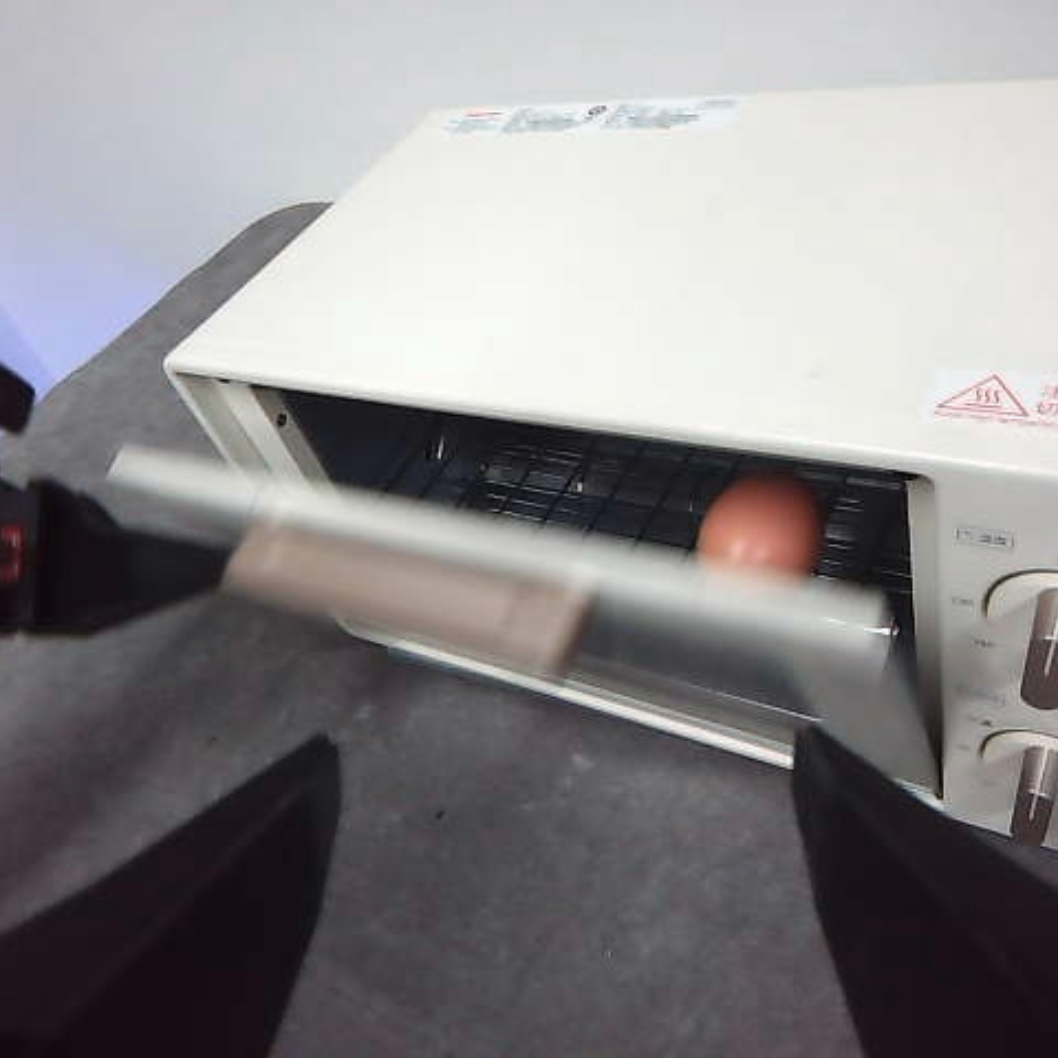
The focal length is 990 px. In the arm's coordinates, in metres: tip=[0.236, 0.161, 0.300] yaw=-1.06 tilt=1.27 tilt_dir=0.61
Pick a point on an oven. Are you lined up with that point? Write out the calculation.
Oven: pixel (768, 245)
Where the gripper would land if it went straight down: (703, 1025)
Gap right in the picture ≈ 0.052 m
Gap up in the picture ≈ 0.240 m
Picture right, in the arm's axes = (cos(yaw), sin(yaw)) = (cos(-1.06), sin(-1.06)) = (0.489, -0.872)
Picture up, in the arm's axes = (-sin(yaw), cos(yaw)) = (0.872, 0.489)
Move = gap right × picture right + gap up × picture up = 0.052 × (0.489, -0.872) + 0.240 × (0.872, 0.489) = (0.235, 0.072) m
New position = tip + move = (0.236, 0.161) + (0.235, 0.072) = (0.471, 0.233) m
Length of the move = √(0.235² + 0.072²) = 0.246 m
Lined up (within 0.02 m)? 0.246 ≥ 0.02, so no
